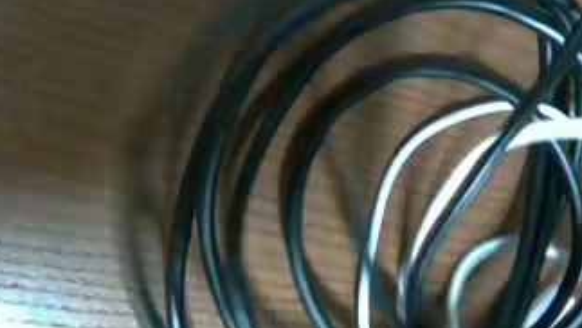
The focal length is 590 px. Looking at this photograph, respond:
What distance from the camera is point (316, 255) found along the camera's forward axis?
16.7 cm

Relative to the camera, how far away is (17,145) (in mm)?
128

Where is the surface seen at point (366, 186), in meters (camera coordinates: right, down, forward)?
(0.022, 0.007, 0.171)

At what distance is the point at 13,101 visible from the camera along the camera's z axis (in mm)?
127

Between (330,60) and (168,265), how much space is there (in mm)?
69

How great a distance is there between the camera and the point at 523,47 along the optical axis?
0.189 meters

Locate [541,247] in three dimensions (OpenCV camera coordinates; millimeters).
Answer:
(85, 29, 198)

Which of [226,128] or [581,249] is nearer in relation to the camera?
[226,128]

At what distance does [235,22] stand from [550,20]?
0.332 feet

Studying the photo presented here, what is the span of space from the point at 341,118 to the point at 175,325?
7.1cm

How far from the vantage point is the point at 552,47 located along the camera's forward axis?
0.187 meters

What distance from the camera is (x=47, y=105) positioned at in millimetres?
130

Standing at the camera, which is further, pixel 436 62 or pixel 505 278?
pixel 505 278

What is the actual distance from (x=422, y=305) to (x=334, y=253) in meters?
0.039

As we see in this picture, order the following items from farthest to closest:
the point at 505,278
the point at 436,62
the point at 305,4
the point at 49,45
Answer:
the point at 505,278, the point at 436,62, the point at 305,4, the point at 49,45

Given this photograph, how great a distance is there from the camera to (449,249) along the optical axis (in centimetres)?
18.8

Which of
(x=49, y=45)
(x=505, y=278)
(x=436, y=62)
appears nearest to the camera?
(x=49, y=45)

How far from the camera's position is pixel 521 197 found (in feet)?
0.653

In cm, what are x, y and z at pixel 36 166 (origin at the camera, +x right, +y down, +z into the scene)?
(-5.7, 0.1, 13.1)

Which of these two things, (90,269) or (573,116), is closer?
(90,269)

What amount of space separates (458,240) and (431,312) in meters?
0.025

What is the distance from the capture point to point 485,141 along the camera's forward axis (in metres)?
0.188
